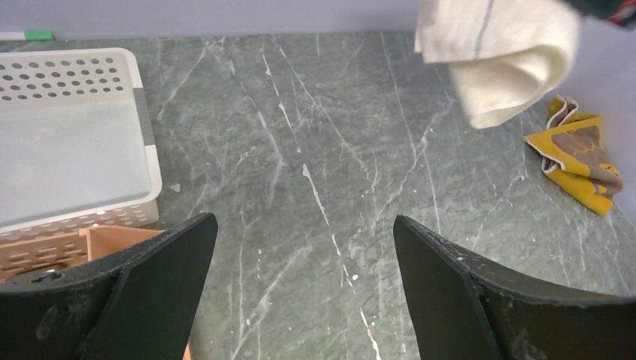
Is the TCP nearer the off-white towel at pixel column 502, row 56 or the white perforated basket at pixel column 67, row 142? Reply in plain English.
=> The off-white towel — that one's closer.
